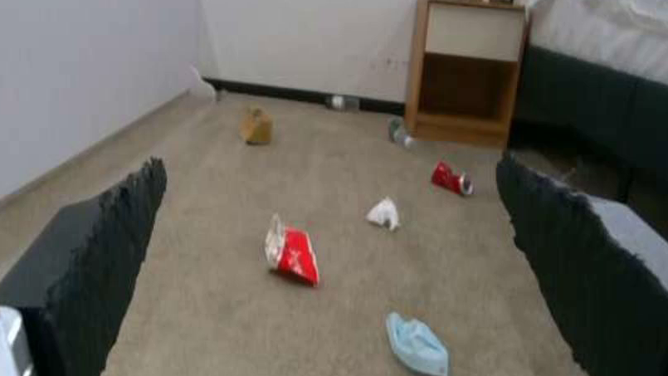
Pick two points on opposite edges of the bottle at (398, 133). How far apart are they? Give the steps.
Real size ≈ 14.0 cm
Edges: (390, 118), (407, 149)
Apparent size = √((407 - 390)² + (149 - 118)²) = 35 px
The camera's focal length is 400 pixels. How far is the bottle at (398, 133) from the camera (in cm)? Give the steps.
Depth = focal length × real size / apparent size = 400 × 14.0 / 35 = 160.0 cm
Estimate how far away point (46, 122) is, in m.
1.07
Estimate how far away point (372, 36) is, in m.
1.95
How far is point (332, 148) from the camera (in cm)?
151.5
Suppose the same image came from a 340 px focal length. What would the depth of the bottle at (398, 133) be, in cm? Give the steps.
Depth = focal length × real size / apparent size = 340 × 14.0 / 35 = 136.0 cm
